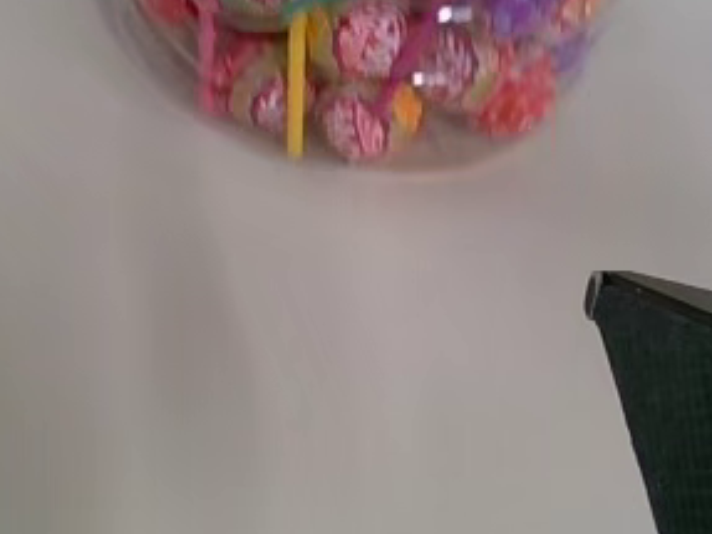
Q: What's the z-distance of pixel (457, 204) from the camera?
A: 0.240 m
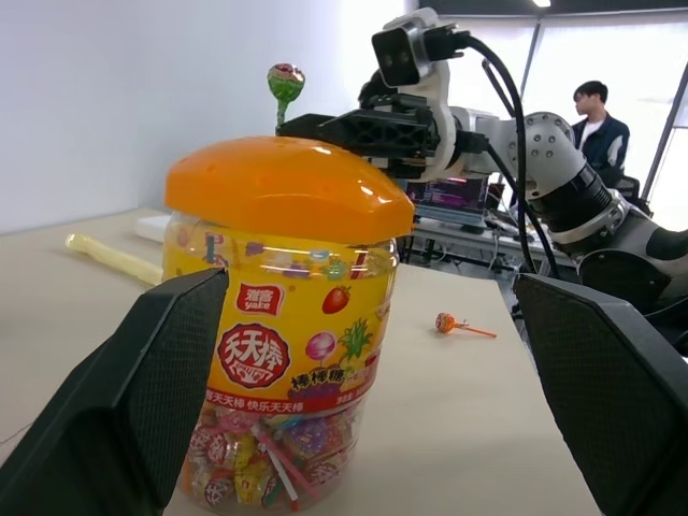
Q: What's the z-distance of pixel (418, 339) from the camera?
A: 0.496 m
